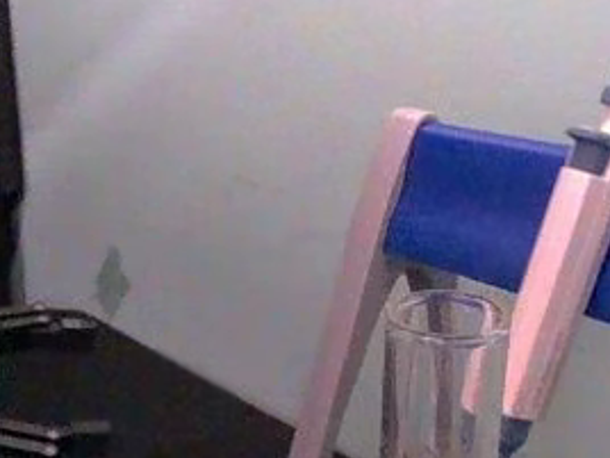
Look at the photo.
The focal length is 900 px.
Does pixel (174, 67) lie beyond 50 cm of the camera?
yes
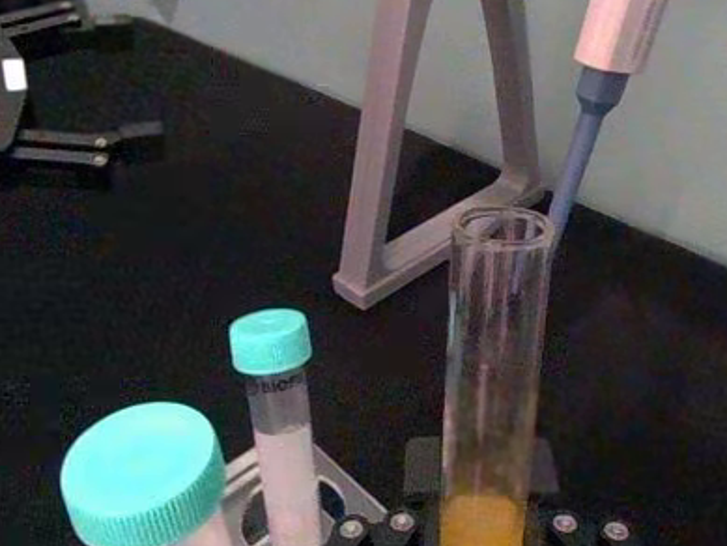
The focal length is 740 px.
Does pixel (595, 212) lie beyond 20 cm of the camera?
yes
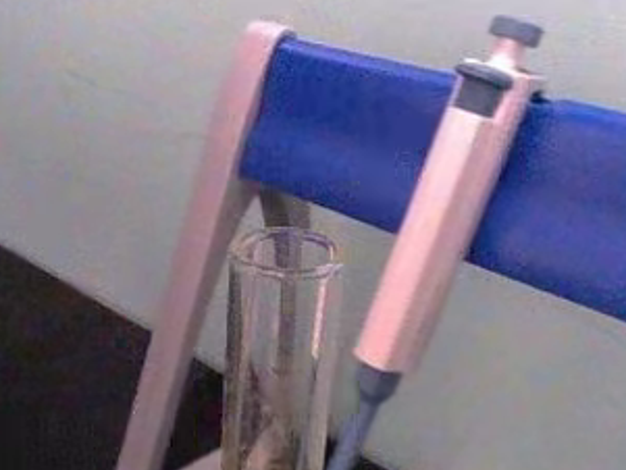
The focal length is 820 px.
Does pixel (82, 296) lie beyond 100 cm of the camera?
no
